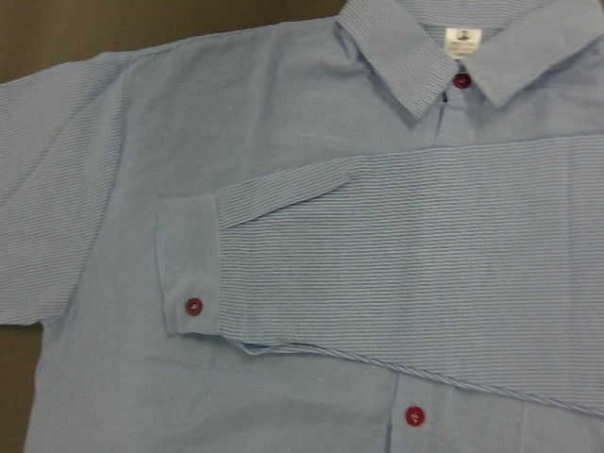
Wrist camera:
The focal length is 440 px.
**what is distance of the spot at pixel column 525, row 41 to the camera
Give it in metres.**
From the viewpoint of this photo, the spot at pixel column 525, row 41 is 0.311 m away.

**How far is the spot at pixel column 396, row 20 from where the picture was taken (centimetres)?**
Measured from the camera, the spot at pixel column 396, row 20 is 32.8 cm away.

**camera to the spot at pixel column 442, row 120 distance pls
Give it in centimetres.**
The spot at pixel column 442, row 120 is at a depth of 32.1 cm.

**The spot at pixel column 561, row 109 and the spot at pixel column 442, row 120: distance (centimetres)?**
The actual distance between the spot at pixel column 561, row 109 and the spot at pixel column 442, row 120 is close to 8.3 cm.

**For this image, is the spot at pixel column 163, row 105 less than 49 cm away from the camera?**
yes

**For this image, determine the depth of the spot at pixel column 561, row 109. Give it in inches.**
Seen from the camera, the spot at pixel column 561, row 109 lies at a depth of 12.3 in.

